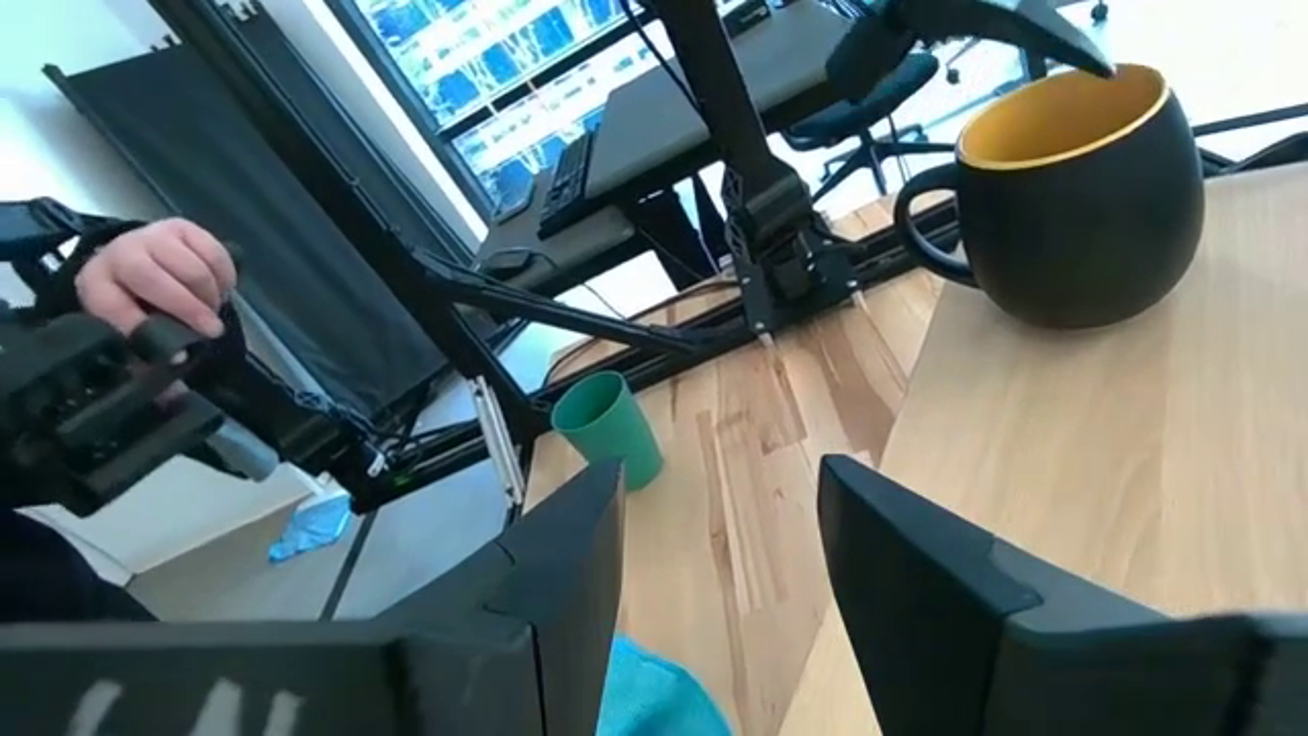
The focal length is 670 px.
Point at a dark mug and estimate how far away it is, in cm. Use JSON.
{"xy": [1073, 174], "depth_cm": 27.9}
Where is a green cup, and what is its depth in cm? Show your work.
Pixel: (601, 442)
Edges: (572, 386), (657, 471)
Span in the image = sqrt((657 - 572)^2 + (471 - 386)^2) = 120 px
True span ≈ 11.8 cm
Distance = focal length * true span / span in the image = 670 * 11.8 / 120 = 65.9 cm
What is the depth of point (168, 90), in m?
2.733
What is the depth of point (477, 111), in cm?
362.2
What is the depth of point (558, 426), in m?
0.631
